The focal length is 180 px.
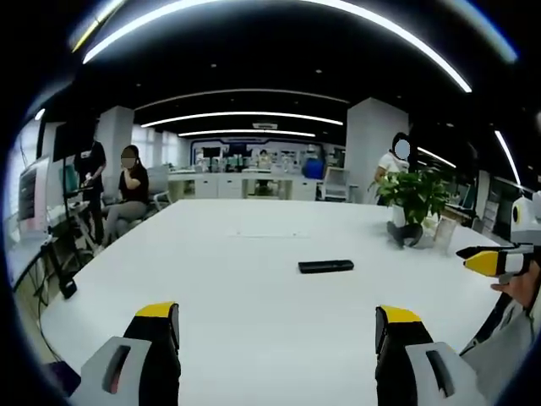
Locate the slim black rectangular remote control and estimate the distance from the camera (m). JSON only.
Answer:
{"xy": [326, 266], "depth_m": 0.428}

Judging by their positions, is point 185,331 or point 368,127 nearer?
point 185,331

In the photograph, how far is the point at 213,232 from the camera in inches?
24.10

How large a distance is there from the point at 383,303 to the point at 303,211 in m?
0.683

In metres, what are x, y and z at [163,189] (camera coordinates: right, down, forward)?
(-1.413, -0.328, 1.832)

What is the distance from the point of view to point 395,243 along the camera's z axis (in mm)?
591

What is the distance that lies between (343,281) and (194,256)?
393mm

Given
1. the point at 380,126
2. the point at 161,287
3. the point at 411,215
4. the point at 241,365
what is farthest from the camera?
the point at 380,126

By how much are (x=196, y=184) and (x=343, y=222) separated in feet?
7.466

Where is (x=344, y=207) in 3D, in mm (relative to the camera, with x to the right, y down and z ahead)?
(410, -58, 1080)

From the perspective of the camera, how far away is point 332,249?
0.537 meters

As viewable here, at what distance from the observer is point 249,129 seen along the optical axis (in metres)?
4.413

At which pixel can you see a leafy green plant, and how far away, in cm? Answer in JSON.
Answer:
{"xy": [413, 193], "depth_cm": 56.0}

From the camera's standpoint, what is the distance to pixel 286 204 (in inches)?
42.01

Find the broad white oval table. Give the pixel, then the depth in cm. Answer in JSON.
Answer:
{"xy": [254, 288], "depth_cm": 35.5}

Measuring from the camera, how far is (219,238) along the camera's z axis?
1.872ft

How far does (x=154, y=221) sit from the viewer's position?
66.9 cm

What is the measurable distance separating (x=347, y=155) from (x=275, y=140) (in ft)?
7.072

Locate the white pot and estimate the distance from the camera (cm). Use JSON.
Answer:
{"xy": [397, 216], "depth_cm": 65.0}

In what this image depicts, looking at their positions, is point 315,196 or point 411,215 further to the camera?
point 315,196

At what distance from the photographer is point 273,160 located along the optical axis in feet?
14.493
